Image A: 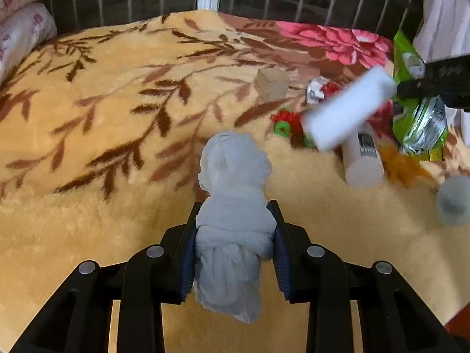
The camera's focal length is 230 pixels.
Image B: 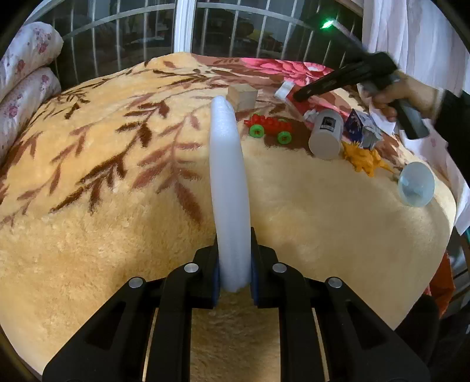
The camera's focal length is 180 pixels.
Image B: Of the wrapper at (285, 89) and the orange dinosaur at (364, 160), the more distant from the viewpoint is the wrapper.
